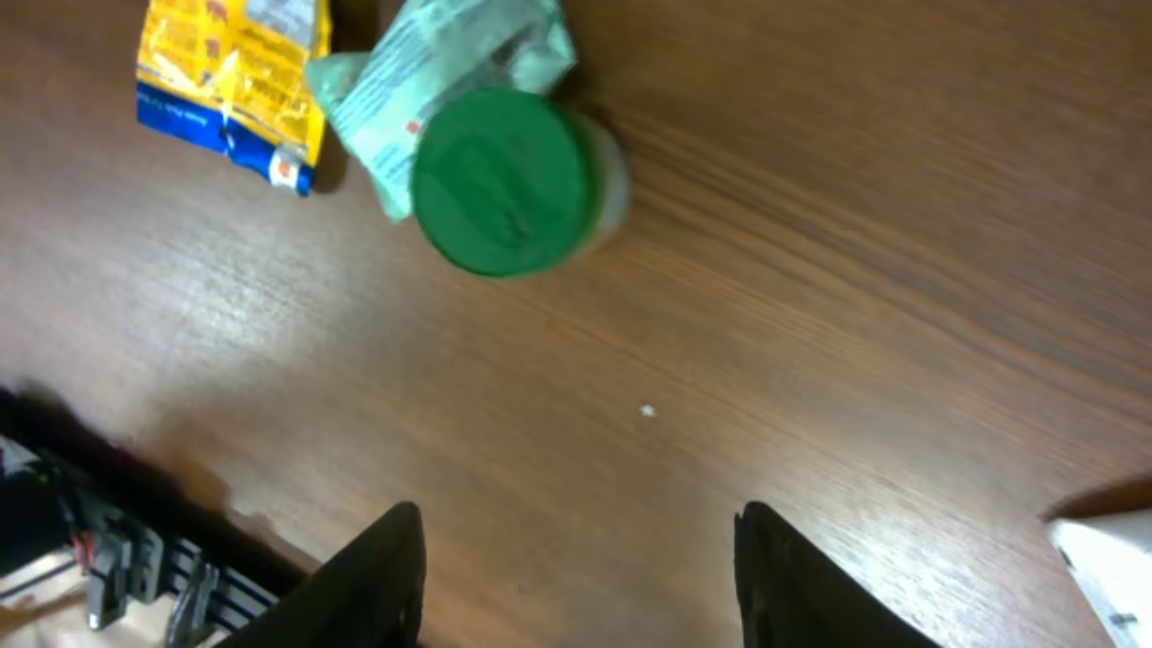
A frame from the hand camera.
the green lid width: 6.7 cm.
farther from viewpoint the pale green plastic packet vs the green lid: The pale green plastic packet.
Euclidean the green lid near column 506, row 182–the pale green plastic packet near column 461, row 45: 7.8 cm.
